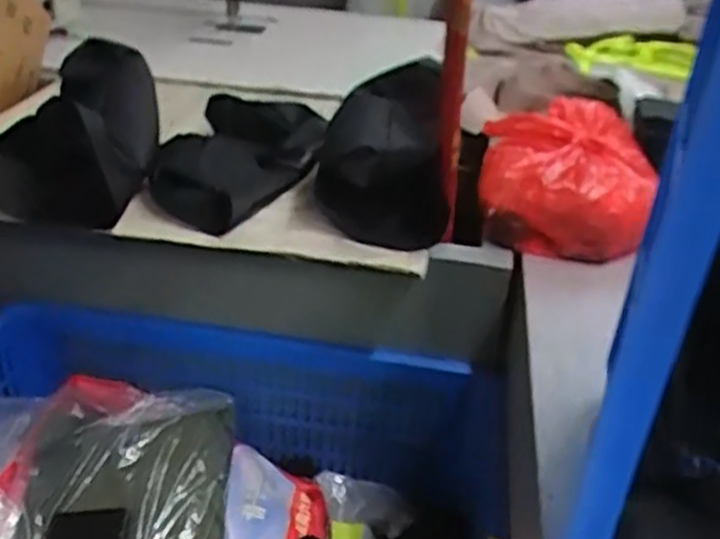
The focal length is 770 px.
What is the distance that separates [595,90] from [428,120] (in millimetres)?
364

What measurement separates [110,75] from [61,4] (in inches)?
26.62

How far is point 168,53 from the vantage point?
4.613ft

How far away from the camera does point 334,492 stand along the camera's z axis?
934 millimetres

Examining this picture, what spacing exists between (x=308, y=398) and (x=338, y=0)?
1.43 m

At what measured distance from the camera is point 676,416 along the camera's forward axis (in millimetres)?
490

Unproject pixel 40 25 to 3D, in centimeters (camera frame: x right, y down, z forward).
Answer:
(-47.7, -36.5, 114.4)

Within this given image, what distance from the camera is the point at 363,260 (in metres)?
0.77

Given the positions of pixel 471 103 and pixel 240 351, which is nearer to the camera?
pixel 240 351

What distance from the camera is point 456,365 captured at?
33.56 inches

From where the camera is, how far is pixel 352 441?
0.94 m

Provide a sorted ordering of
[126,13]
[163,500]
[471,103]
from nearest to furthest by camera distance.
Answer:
[163,500]
[471,103]
[126,13]

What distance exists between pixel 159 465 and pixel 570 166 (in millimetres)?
540

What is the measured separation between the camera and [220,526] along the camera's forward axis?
32.23 inches

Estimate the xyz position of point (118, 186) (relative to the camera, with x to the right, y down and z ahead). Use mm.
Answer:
(-243, -84, 771)

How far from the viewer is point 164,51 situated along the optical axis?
55.57 inches

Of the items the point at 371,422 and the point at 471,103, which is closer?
the point at 371,422

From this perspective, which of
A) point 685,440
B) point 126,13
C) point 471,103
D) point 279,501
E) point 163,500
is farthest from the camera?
point 126,13

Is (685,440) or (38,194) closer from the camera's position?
(685,440)

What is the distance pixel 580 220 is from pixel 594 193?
0.102ft

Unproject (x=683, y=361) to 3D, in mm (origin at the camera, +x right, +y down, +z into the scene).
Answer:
(193, 55, 457)

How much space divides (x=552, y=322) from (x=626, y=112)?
45.9 centimetres

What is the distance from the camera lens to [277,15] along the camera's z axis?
1.44 meters
